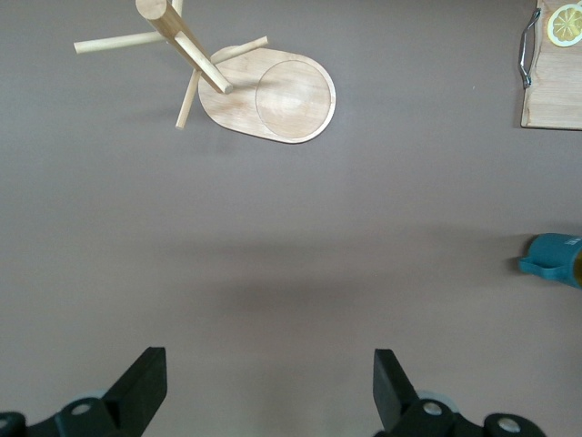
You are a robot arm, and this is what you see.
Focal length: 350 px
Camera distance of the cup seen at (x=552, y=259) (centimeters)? Approximately 54.1 cm
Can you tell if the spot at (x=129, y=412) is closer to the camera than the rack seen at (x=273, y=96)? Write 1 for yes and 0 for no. 1
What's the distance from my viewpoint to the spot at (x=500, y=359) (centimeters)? Approximately 64.6 cm
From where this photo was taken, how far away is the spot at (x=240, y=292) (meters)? Approximately 0.615 m
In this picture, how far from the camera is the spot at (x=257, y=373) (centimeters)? Approximately 63.9 cm
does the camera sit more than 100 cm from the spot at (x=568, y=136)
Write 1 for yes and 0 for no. 0
